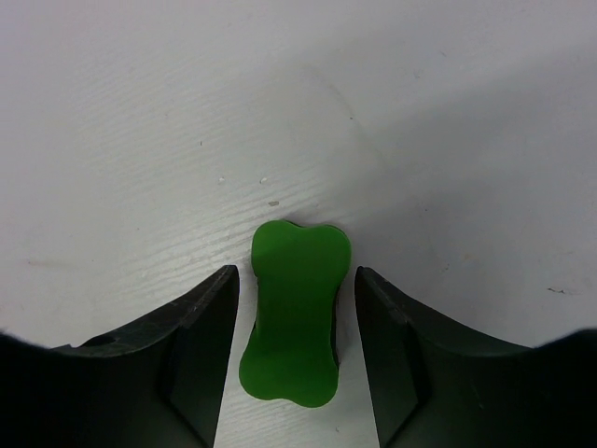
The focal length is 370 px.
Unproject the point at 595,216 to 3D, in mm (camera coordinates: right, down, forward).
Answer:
(117, -3, 142)

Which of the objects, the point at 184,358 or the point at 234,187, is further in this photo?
the point at 234,187

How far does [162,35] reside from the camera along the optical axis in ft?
0.54

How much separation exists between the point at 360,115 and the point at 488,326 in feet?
0.33

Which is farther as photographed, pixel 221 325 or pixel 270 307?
pixel 270 307

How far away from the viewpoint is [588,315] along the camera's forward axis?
5.66 inches

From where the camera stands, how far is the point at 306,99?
156 millimetres

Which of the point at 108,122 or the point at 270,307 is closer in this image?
the point at 270,307

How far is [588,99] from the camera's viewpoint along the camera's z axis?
0.462 ft

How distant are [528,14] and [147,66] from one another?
0.16 metres

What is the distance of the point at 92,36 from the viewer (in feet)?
0.55

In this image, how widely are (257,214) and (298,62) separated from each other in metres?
0.07

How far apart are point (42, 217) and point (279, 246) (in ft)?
0.40

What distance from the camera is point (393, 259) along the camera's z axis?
0.503 feet

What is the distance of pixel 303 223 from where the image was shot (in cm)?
15.8

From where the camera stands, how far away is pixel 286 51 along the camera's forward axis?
6.14 inches

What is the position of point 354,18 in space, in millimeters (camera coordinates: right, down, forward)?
(24, -85, 152)
